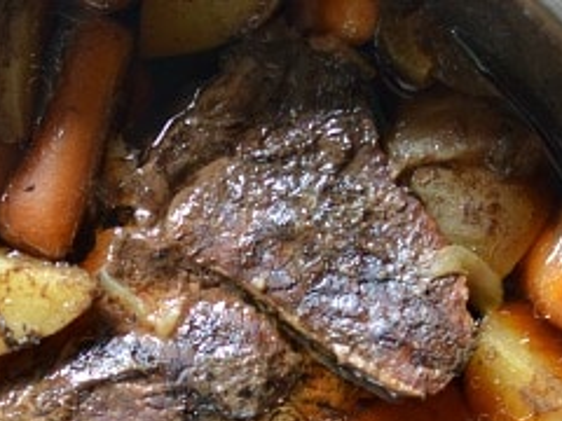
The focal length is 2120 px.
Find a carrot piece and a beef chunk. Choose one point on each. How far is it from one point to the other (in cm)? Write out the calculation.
Carrot piece: at (66, 143), depth ~ 43.1 cm
Beef chunk: at (307, 216), depth ~ 42.8 cm
Offset in the image plane ~ 5.1 cm
Depth offset = 43.1 - 42.8 = 0.3 cm
Distance = sqrt(offset in the image plane**2 + depth offset**2) = sqrt(5.1**2 + 0.3**2) = 5.1 cm
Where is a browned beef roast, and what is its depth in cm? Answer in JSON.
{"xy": [153, 391], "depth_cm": 42.4}
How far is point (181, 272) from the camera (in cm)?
43.0
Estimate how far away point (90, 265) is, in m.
0.43
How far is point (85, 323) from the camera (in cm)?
43.0
